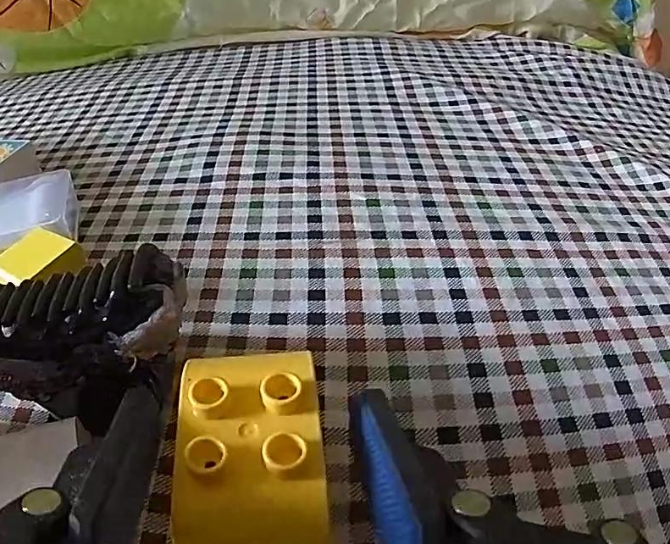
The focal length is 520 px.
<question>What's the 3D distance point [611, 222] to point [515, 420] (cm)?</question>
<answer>13.7 centimetres</answer>
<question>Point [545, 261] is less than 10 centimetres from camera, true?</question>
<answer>no</answer>
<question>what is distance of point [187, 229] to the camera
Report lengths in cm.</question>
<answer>22.4 centimetres</answer>
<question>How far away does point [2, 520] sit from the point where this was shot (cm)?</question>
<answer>6.2 centimetres</answer>
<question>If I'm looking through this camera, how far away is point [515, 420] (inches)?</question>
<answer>6.0 inches</answer>
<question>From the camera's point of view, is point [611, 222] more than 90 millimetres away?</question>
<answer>yes</answer>
